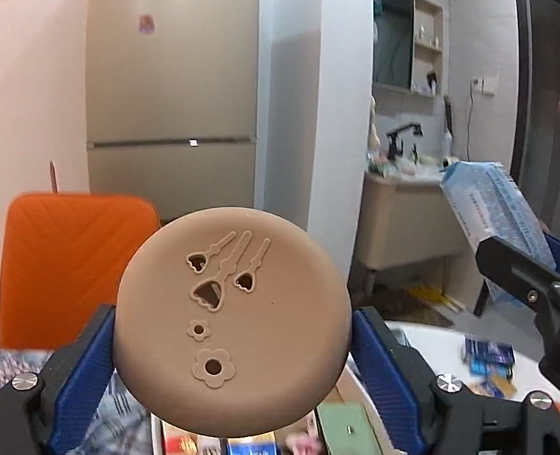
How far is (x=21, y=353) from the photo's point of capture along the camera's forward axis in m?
0.380

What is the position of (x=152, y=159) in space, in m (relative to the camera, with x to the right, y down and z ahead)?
(-0.365, -0.196, 0.962)

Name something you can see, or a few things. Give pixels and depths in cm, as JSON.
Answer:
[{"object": "orange chair", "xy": [68, 257], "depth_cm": 59.0}, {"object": "beige fridge", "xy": [171, 59], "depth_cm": 88.9}, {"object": "tissue pack", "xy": [493, 213], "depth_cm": 15.4}]

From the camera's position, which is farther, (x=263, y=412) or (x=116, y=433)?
(x=116, y=433)

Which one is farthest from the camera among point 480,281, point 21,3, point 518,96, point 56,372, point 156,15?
point 480,281

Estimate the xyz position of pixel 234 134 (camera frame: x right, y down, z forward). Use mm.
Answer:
(-133, -279, 1041)

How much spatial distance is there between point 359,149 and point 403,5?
1.018m

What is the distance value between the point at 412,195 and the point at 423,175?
169 millimetres

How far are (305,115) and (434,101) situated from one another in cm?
113.7

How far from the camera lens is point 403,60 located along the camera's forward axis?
66.97 inches

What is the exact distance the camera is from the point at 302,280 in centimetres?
10.7

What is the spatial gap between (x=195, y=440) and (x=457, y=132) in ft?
7.158

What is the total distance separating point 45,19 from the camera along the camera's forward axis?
103.7 centimetres

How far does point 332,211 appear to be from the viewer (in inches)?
53.81

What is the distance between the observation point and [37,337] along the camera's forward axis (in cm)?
58.9

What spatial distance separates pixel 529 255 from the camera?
0.143 meters

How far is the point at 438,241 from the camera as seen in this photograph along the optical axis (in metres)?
1.697
